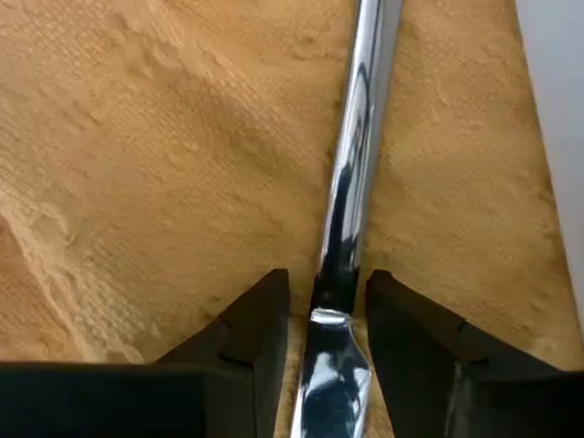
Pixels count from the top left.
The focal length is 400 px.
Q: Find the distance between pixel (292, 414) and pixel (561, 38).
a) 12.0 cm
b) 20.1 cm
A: a)
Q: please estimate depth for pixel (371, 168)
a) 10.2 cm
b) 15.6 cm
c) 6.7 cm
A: a)
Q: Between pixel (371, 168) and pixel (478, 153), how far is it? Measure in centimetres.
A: 2.8 cm
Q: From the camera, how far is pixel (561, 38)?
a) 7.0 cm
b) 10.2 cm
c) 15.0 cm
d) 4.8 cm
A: b)
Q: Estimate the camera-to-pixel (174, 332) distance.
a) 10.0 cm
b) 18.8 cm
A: a)
